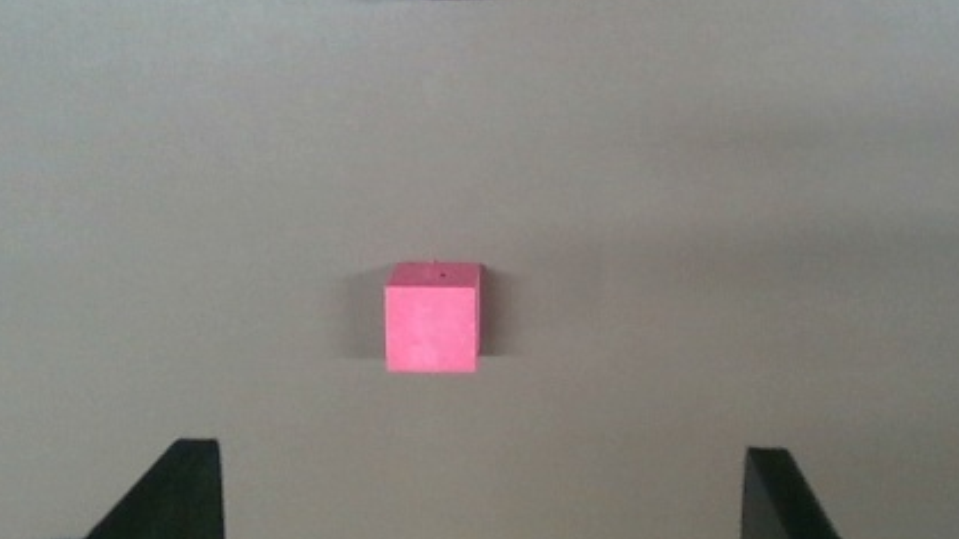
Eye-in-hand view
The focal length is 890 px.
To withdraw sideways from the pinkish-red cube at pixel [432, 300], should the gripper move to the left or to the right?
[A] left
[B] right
[B] right
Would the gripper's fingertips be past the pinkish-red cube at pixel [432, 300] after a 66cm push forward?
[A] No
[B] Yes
[B] Yes
